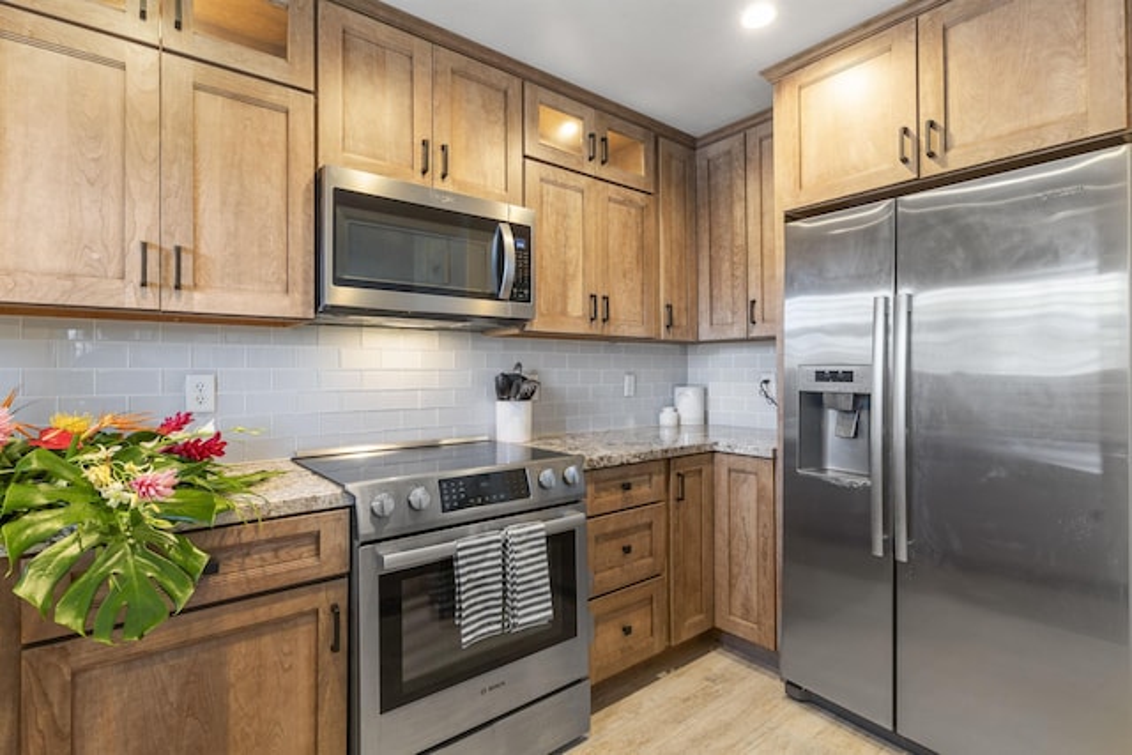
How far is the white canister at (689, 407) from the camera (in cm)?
317.4
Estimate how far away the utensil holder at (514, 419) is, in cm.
249.4
